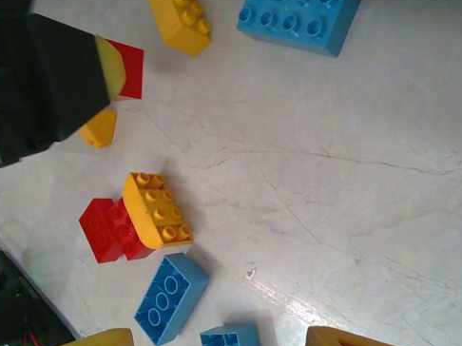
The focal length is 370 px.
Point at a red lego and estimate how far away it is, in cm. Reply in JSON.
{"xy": [133, 56], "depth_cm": 23.2}
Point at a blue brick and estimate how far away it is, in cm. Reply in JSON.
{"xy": [294, 13], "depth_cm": 20.8}
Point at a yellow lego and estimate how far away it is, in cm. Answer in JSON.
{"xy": [177, 10], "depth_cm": 24.8}
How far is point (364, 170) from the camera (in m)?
0.204
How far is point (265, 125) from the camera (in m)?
0.242
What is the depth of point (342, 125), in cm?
21.1
